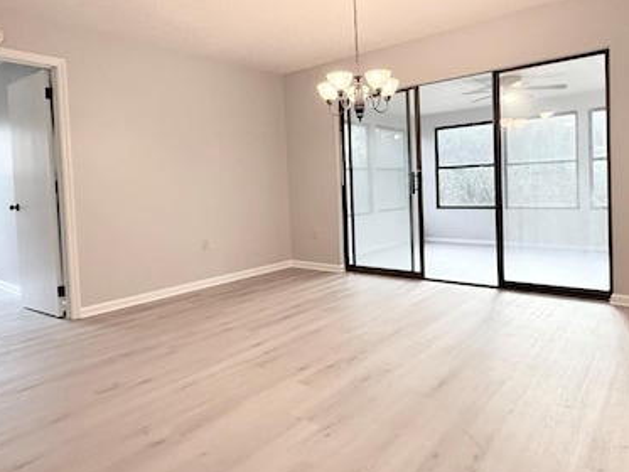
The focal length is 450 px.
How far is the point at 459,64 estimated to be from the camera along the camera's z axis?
4.28 m

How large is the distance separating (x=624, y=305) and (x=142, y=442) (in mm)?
3573

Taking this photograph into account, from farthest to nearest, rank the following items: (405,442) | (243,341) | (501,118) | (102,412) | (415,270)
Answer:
(415,270) → (501,118) → (243,341) → (102,412) → (405,442)

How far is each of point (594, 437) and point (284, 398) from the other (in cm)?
140

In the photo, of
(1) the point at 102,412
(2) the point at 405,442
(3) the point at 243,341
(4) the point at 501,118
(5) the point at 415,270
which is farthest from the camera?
(5) the point at 415,270

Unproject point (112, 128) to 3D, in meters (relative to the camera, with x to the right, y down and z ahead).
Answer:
(-1.89, -1.03, 4.28)

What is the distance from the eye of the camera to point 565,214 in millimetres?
4020

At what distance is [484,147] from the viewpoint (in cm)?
697

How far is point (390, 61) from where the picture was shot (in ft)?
15.7

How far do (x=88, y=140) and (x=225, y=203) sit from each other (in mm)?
1601

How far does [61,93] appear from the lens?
3925mm

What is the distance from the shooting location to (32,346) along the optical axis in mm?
3452

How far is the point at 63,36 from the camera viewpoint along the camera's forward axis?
3891 mm

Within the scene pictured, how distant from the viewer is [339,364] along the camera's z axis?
8.99 ft

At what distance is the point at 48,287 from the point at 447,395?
369cm

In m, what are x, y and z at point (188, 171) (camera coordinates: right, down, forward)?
(-1.35, -0.73, 4.90)

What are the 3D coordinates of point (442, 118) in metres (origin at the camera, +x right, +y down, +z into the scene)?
(2.29, -2.10, 7.68)

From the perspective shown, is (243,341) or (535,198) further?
(535,198)

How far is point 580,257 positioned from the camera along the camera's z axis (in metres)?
3.97

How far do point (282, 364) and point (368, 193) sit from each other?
3.05 meters

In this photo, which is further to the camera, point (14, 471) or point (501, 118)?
point (501, 118)

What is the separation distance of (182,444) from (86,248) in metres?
2.74
